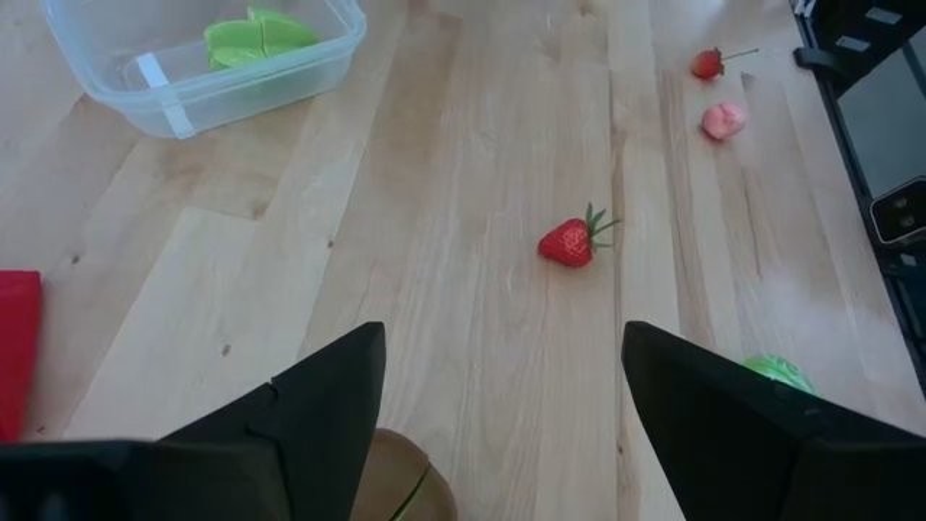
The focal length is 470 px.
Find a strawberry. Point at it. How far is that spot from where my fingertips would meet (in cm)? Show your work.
Where the fingertips would meet: pixel (510, 347), depth ≈ 11.0 cm
Strawberry: pixel (567, 246), depth ≈ 30.0 cm
Ahead = object depth - fingertip depth = 30.0 - 11.0 = 19.0 cm
Right of the fingertips ≈ 5.5 cm
Down from the fingertips ≈ -3.1 cm
Total distance = √(ahead² + right² + down²) = √(19.0² + 5.5² + (-3.1)²) = 20.0 cm
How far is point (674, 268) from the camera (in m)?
0.34
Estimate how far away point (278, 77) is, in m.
0.29
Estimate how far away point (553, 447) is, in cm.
26.1
